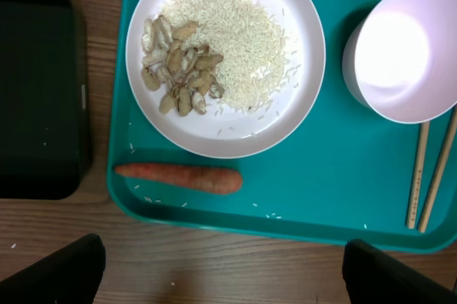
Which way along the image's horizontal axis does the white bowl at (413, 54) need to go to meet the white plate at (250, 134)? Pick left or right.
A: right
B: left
B
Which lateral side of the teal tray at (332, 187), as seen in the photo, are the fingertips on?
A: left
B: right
A
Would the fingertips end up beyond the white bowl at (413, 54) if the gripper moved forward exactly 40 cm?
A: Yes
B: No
A
